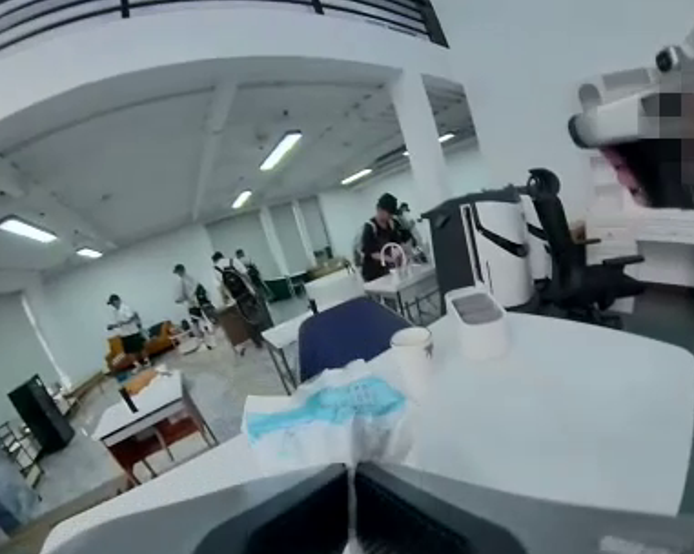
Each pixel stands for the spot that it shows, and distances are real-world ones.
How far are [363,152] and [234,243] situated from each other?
2773 mm

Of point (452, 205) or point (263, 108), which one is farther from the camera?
point (263, 108)

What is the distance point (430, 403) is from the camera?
448 mm

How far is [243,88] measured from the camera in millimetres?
2143

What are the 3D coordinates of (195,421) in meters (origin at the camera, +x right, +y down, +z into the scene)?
(-0.914, 0.840, 1.362)

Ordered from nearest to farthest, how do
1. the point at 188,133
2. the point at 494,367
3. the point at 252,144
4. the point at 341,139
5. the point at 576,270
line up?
the point at 494,367
the point at 576,270
the point at 188,133
the point at 252,144
the point at 341,139

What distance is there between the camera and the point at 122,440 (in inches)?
46.06

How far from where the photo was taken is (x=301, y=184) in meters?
4.717

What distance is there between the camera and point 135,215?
12.401 feet

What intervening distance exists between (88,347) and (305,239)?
462.7 cm

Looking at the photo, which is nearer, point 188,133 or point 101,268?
point 188,133

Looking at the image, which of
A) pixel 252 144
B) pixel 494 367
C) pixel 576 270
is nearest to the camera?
pixel 494 367

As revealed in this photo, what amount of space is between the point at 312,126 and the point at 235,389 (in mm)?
3321

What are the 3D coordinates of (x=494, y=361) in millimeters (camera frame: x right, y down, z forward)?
(307, 167, 509)

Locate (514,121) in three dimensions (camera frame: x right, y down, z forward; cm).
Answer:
(151.4, -147.9, 220.8)

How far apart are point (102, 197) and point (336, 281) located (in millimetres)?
3530

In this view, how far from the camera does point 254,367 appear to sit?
3189mm

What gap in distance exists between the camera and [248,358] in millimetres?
3516

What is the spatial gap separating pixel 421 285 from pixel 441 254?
43.6 cm

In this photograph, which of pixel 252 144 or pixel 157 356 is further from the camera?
pixel 157 356

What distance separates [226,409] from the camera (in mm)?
2370

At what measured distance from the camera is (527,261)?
1763 mm

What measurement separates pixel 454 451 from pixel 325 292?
13.818 ft
